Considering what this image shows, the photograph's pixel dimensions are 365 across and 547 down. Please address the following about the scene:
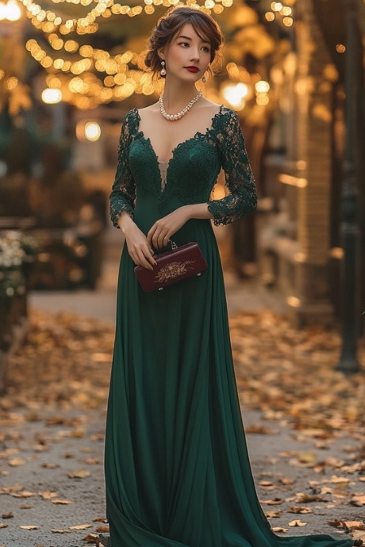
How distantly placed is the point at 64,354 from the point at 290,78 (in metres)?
6.54

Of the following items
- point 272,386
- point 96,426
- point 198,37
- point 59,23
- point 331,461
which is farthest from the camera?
point 59,23

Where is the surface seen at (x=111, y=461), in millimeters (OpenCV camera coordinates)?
(-292, 775, 6853)

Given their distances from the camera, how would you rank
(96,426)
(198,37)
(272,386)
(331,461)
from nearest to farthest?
1. (198,37)
2. (331,461)
3. (96,426)
4. (272,386)

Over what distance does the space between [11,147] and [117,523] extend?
2028 cm

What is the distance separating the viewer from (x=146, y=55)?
7.06 m

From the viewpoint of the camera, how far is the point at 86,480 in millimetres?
9359

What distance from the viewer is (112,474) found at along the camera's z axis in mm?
6827

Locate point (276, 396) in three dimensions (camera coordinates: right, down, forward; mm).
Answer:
(746, 978, 13209)

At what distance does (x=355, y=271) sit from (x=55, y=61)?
39.6ft

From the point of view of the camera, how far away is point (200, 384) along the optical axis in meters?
6.82

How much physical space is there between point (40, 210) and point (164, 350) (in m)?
18.4

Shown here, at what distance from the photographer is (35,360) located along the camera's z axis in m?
16.0

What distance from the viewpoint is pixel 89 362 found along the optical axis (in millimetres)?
15915

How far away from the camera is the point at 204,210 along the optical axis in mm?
6809

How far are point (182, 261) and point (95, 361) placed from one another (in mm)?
9397

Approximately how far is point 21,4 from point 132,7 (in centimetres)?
321

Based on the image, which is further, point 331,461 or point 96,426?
point 96,426

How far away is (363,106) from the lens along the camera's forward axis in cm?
1664

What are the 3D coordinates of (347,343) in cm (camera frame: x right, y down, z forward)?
(145, 62, 1471)

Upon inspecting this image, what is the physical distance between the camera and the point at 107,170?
52.3 metres

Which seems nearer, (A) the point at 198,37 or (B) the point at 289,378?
(A) the point at 198,37

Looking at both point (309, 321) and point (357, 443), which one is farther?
point (309, 321)
